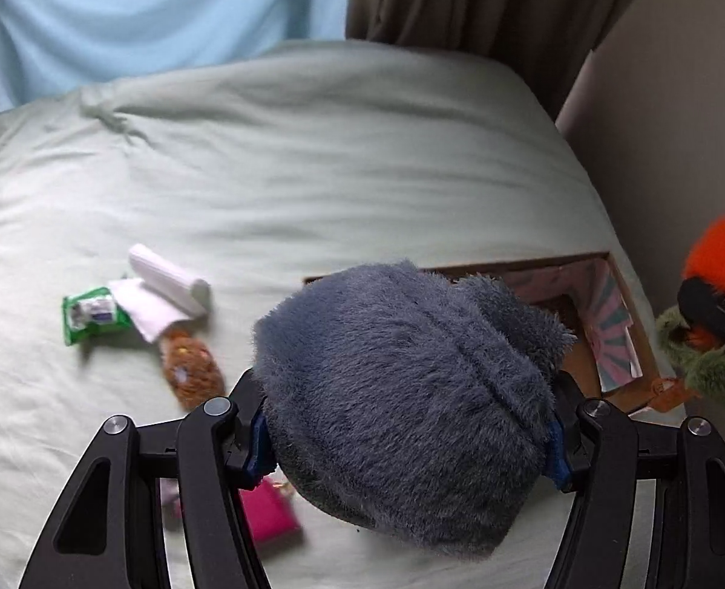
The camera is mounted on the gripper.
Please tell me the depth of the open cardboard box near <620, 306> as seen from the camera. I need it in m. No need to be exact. about 0.31m
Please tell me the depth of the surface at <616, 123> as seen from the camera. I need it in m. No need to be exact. about 0.57m
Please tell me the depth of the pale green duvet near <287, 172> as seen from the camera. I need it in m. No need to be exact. about 0.47m
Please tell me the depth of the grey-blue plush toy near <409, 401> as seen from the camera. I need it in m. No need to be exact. about 0.08m
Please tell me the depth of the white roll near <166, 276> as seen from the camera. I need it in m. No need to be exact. about 0.35m
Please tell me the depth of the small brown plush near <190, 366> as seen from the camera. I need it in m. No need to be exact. about 0.33m
